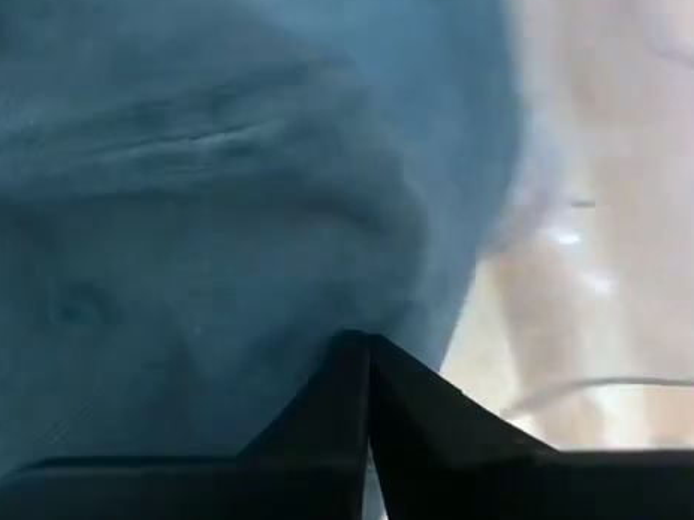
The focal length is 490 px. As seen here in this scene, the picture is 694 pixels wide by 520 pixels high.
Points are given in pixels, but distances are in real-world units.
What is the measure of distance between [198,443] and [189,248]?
45 mm

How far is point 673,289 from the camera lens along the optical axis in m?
0.207

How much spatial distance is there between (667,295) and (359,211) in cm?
16.0

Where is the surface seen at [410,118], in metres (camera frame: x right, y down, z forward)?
(0.016, -0.036, 0.126)

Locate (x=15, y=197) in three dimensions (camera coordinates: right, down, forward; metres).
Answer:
(-0.073, -0.014, 0.101)

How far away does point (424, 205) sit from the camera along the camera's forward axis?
0.403ft

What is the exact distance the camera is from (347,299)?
116 millimetres

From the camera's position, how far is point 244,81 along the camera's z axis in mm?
107

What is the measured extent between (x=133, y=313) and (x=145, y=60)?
2.23 inches

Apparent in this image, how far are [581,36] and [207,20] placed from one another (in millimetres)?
138

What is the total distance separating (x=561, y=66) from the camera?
177 millimetres

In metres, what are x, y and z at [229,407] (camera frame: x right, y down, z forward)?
(-0.027, 0.034, 0.110)

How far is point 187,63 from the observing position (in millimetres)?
105

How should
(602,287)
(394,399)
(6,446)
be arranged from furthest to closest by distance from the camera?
(602,287) → (6,446) → (394,399)

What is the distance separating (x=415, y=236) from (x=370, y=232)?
0.038 feet

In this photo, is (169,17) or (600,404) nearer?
(169,17)

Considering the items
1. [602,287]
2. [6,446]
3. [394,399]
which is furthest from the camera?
[602,287]

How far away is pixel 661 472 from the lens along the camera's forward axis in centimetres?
3.5

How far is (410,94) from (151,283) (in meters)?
0.080

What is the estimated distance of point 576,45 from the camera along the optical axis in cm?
17.8

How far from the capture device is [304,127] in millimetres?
110

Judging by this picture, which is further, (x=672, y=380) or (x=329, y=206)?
(x=672, y=380)

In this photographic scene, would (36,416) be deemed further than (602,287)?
No
